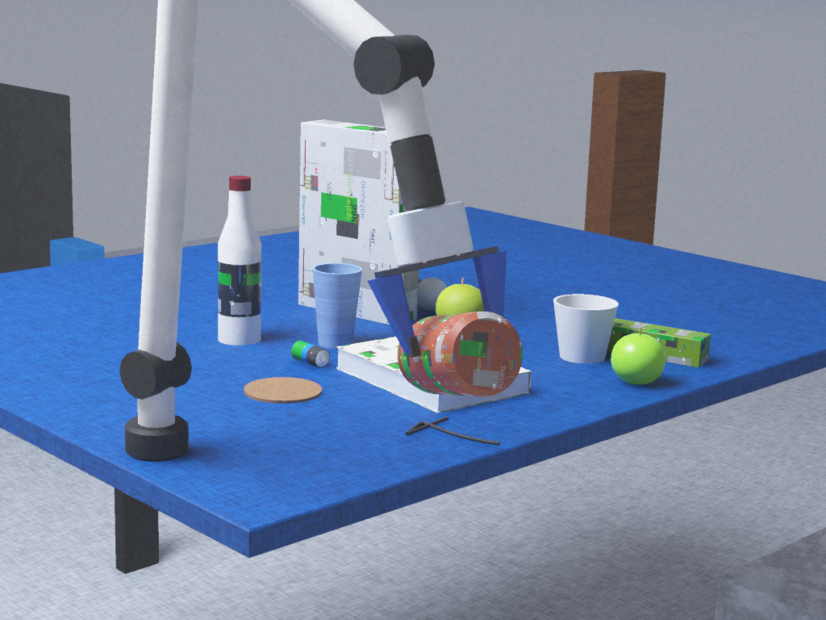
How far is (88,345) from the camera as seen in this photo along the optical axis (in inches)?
77.68

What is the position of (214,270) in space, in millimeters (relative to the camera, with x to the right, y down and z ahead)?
(-338, -67, 2443)

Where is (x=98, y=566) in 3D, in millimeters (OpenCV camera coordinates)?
(-750, 612, 3428)

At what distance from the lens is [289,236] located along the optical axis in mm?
2742

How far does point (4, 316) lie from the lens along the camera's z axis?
6.913 feet

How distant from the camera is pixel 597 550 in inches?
142.36

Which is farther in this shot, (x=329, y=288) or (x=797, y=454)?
(x=797, y=454)

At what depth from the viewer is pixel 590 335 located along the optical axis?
6.401ft

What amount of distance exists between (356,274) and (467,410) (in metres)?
0.316

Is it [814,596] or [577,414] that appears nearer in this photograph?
[577,414]

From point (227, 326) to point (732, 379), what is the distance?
2.275 feet

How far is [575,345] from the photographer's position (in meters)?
1.960

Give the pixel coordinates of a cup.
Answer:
[336,303]

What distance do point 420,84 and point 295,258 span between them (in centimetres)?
125.6

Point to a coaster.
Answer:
(282, 390)

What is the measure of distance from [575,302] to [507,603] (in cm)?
145.9

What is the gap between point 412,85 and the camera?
1.310 meters

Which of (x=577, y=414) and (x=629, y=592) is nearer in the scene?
(x=577, y=414)

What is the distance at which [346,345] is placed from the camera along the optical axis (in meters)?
2.002
